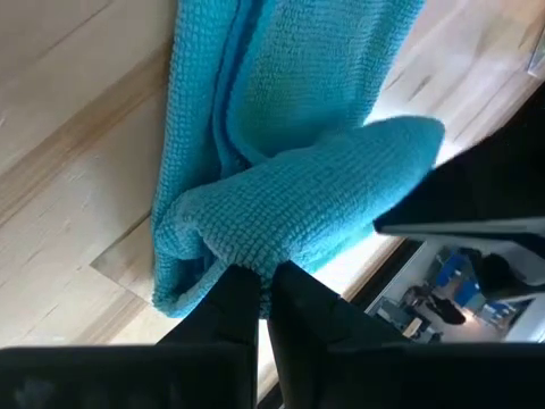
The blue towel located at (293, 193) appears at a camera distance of 10 centimetres.
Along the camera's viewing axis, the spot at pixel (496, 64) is 34 centimetres out.
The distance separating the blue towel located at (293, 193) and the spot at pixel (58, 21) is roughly 7 centimetres.
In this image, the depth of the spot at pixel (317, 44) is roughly 12 centimetres.
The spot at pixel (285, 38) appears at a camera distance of 11 centimetres.
